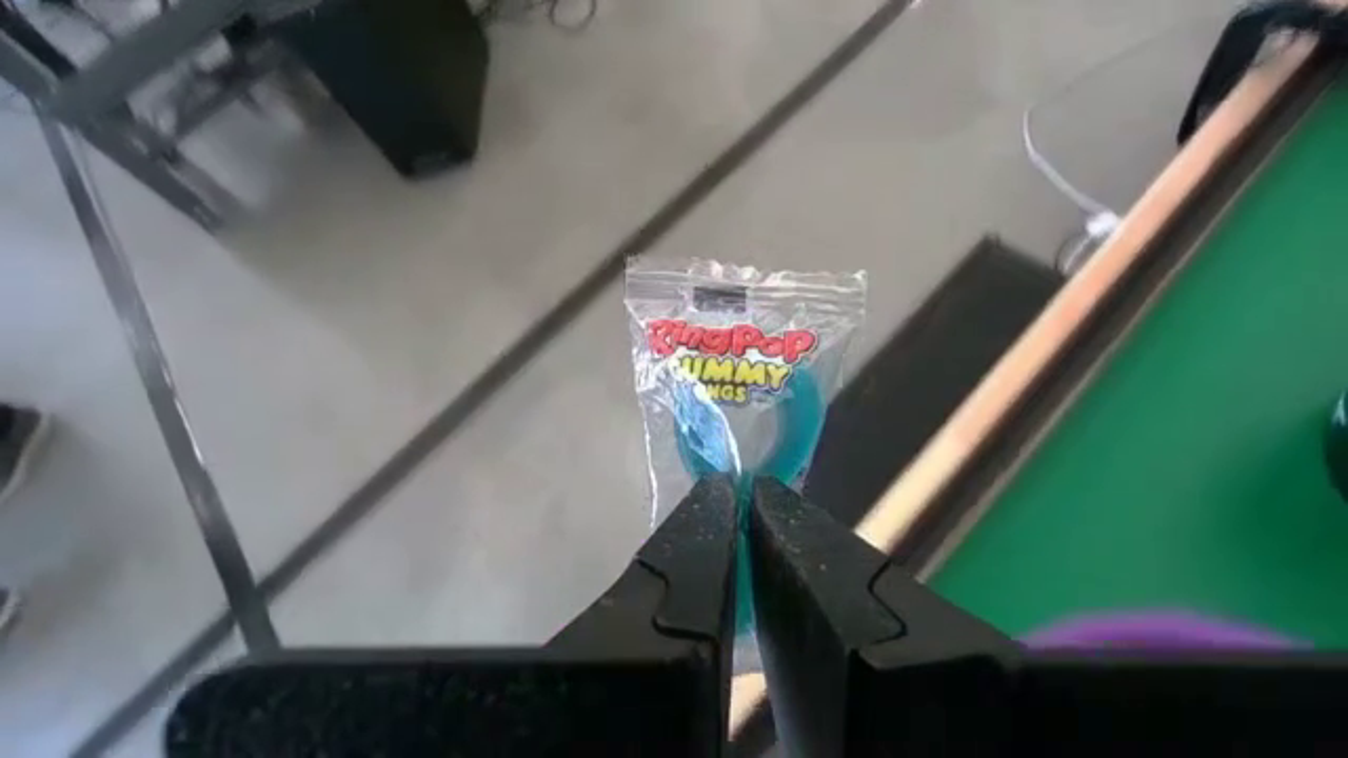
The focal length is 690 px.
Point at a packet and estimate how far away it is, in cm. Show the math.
Pixel: (742, 329)
Edges: (637, 393), (830, 393)
Apparent size = 830 - 637 = 193 px
True size ≈ 3.0 cm
Depth = focal length · true size / apparent size = 690 · 3.0 / 193 = 10.7 cm
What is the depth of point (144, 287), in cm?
236.6
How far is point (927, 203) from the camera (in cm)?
153.9
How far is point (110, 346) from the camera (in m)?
2.263
